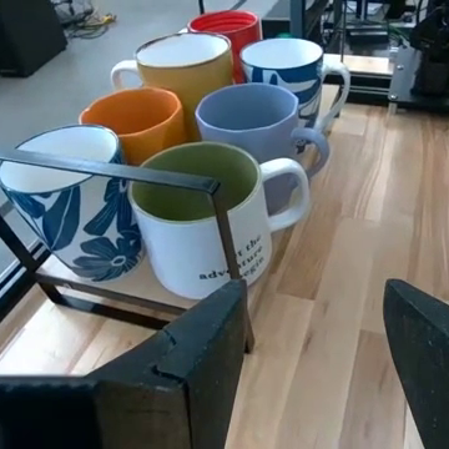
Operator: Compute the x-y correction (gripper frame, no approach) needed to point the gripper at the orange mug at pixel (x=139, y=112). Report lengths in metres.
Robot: left 0.150 and up 0.028
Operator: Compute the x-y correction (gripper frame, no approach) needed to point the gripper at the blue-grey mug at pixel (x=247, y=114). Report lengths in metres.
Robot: left 0.046 and up 0.027
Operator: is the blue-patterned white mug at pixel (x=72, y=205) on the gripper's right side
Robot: no
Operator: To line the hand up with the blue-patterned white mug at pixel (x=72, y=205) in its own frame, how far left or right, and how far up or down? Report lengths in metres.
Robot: left 0.153 and down 0.022
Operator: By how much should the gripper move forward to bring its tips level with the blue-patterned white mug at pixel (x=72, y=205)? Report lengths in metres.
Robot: 0.162
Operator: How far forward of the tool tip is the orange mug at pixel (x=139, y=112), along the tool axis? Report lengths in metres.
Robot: 0.300
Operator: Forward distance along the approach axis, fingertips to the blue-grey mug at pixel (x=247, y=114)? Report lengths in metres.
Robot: 0.296
